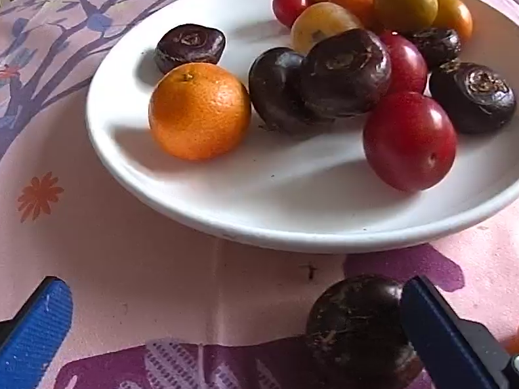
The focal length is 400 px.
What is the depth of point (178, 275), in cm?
16.1
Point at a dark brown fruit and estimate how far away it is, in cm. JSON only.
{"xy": [359, 345], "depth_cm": 10.6}
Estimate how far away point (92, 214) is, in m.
0.192
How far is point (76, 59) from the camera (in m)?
0.315
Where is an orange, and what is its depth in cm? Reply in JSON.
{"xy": [199, 105], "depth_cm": 16.6}
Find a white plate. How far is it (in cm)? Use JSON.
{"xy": [293, 194], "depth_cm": 16.9}
